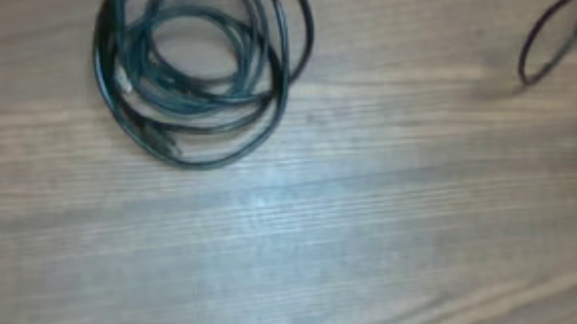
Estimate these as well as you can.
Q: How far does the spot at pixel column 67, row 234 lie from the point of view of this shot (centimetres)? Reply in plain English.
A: Relative to the camera, the spot at pixel column 67, row 234 sits at a depth of 41.3 centimeters.
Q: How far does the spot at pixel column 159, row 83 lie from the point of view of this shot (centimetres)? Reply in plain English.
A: Relative to the camera, the spot at pixel column 159, row 83 sits at a depth of 43.8 centimeters.
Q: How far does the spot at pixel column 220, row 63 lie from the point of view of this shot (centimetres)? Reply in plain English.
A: Relative to the camera, the spot at pixel column 220, row 63 sits at a depth of 45.8 centimeters.
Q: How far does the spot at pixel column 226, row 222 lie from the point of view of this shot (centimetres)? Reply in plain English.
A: Relative to the camera, the spot at pixel column 226, row 222 sits at a depth of 43.0 centimeters.
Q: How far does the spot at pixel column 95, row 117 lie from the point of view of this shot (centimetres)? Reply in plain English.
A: Relative to the camera, the spot at pixel column 95, row 117 sits at a depth of 43.6 centimeters.
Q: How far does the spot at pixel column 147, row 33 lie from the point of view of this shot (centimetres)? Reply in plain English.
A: Relative to the camera, the spot at pixel column 147, row 33 sits at a depth of 43.8 centimeters.
